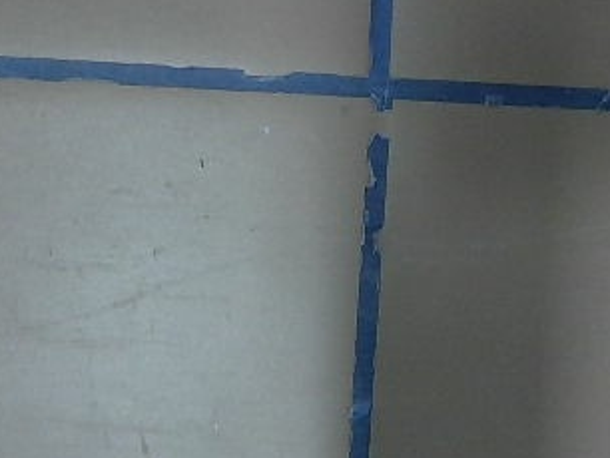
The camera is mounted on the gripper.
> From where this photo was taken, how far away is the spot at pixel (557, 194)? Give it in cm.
Depth: 42.5 cm.
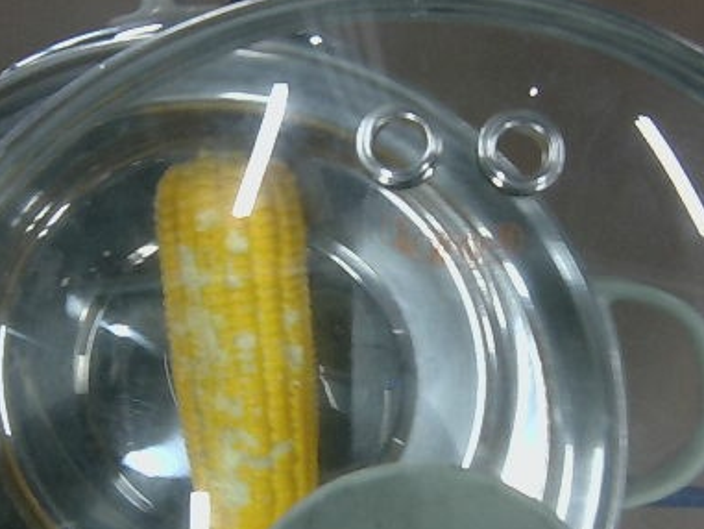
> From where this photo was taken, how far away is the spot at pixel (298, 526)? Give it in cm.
Depth: 14.4 cm.
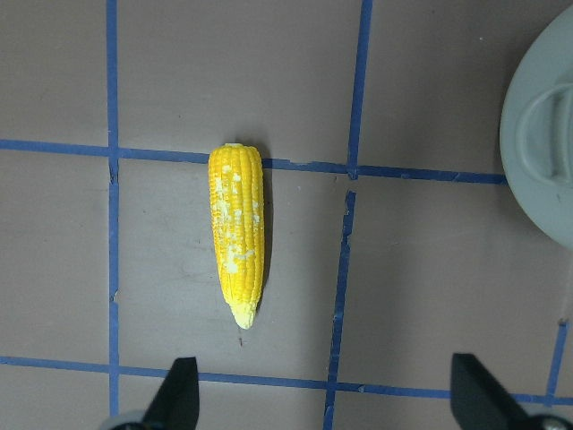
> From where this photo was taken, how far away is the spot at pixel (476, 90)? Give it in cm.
Depth: 39.4 cm.
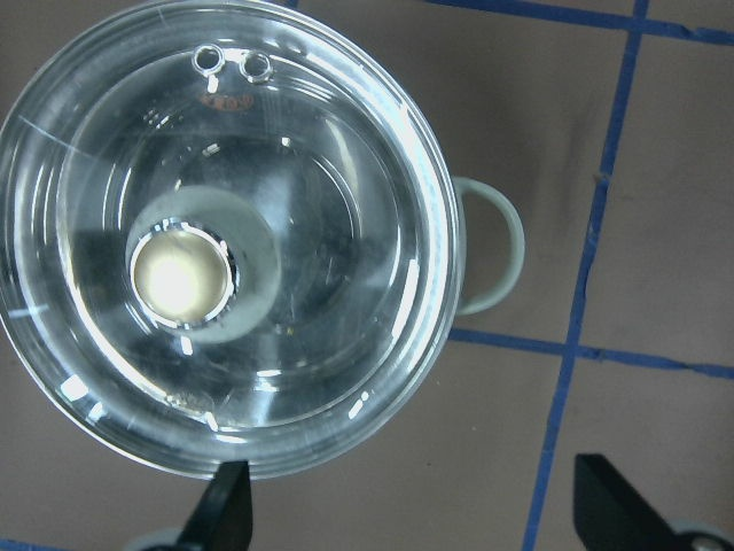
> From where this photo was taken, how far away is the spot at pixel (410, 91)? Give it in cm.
Depth: 38.0 cm.
